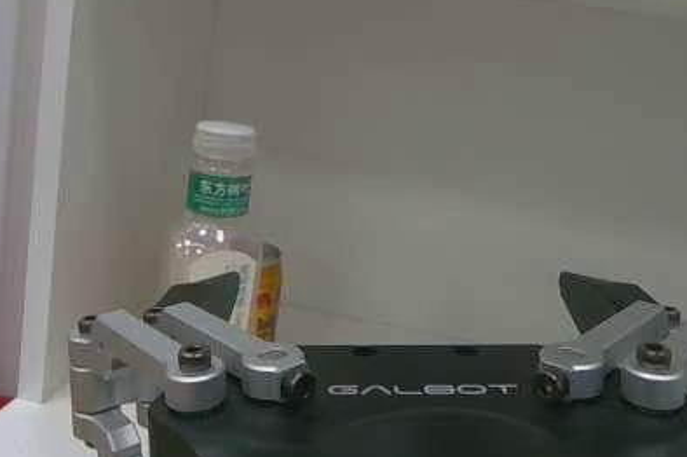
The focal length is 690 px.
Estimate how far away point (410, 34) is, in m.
0.628
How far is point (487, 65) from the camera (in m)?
0.621
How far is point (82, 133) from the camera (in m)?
0.455
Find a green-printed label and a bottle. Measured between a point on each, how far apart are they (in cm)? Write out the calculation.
Green-printed label: at (217, 196), depth: about 44.3 cm
Bottle: at (213, 245), depth: about 44.1 cm
Gap across the image: about 3.1 cm
Depth gap = 44.3 - 44.1 = 0.2 cm
Distance = sqrt(gap across the image^2 + depth gap^2) = sqrt(3.1^2 + 0.2^2) = 3.1 cm
